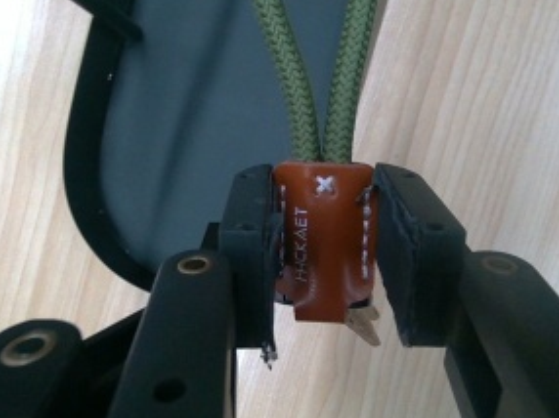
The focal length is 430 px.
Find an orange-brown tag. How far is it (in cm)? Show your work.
Location: (327, 194)
Endpoints: (325, 163), (325, 321)
Apparent span = 321 − 163 = 158 px
Actual span ≈ 3.9 cm
Distance from the camera = focal length × actual span ÷ apparent span = 430 × 3.9 ÷ 158 = 10.6 cm
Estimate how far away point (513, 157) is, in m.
0.251
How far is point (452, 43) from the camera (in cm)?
25.0
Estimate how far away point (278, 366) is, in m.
0.274
